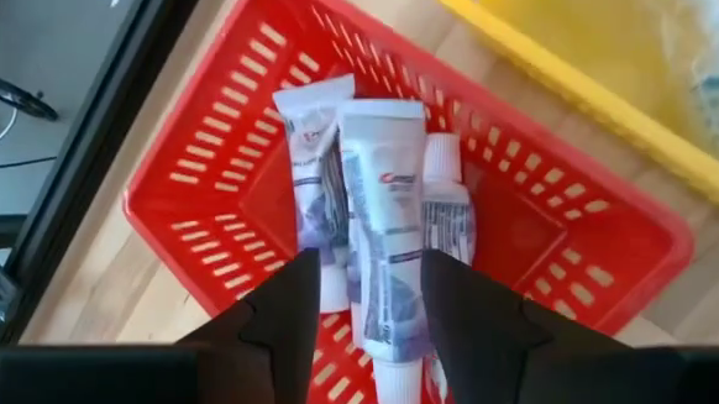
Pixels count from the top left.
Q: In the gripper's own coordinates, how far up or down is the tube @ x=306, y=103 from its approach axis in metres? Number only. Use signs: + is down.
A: -0.036
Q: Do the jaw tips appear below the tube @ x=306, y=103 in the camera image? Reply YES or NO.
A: YES
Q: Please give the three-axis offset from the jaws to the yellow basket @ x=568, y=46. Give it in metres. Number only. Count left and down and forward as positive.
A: (-0.076, -0.059, 0.061)
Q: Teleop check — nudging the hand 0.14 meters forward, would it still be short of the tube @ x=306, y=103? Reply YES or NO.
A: NO
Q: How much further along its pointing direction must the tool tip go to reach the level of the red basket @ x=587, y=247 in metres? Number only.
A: 0.020
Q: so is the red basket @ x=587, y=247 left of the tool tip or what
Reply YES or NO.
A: NO
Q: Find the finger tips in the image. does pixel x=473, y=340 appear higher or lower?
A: lower
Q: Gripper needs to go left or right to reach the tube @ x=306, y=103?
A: left
